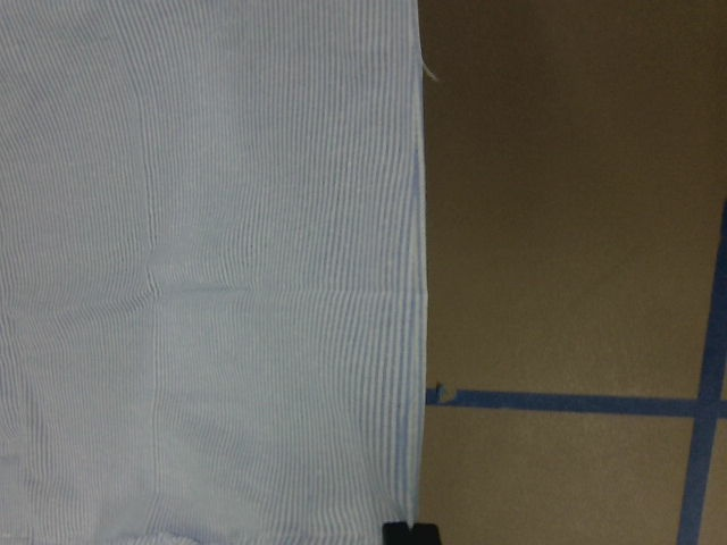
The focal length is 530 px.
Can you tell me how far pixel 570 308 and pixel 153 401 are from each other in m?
0.209

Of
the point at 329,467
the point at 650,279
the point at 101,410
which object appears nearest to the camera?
the point at 329,467

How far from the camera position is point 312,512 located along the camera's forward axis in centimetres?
21.6

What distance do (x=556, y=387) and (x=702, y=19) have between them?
17.2 cm

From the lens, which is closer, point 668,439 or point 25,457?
point 668,439

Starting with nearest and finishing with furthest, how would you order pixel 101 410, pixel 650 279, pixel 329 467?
1. pixel 329 467
2. pixel 650 279
3. pixel 101 410

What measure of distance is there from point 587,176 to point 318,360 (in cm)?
14.3

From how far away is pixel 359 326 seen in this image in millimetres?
222

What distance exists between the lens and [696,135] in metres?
0.219

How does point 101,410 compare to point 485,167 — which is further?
point 101,410

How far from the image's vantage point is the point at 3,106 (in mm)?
275

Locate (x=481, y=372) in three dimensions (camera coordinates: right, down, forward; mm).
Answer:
(59, 52, 269)

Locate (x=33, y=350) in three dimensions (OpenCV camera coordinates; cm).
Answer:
(-18.4, 4.4, 29.1)

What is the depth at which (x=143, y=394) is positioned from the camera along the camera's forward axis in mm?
266

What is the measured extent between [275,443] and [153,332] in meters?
0.089

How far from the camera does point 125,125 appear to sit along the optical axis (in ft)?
0.862

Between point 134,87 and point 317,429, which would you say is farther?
point 134,87

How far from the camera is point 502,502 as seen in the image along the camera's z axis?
0.287 m

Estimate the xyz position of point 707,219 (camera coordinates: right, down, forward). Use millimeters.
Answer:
(149, -22, 228)

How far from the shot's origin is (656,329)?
0.805 ft

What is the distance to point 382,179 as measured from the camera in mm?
231

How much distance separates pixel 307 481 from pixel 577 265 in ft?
0.509

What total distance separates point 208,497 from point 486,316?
6.16 inches
